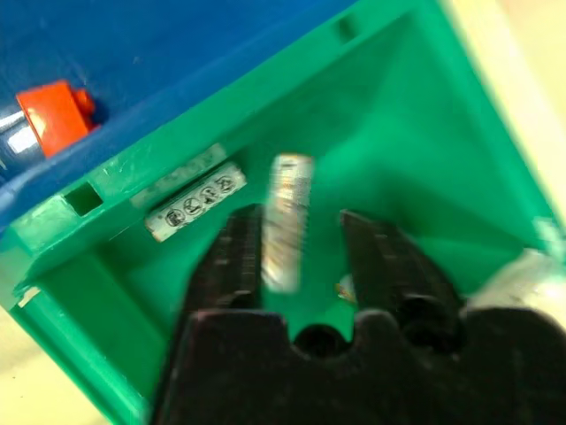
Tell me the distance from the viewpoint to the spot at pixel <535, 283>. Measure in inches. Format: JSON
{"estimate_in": 4.7}
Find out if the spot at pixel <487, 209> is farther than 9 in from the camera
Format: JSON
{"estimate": false}
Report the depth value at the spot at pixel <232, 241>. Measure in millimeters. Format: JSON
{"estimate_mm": 91}
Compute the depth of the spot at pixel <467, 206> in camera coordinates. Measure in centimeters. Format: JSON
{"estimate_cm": 13.5}
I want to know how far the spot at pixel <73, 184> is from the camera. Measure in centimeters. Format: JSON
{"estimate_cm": 8.2}
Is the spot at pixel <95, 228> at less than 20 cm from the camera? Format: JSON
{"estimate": true}
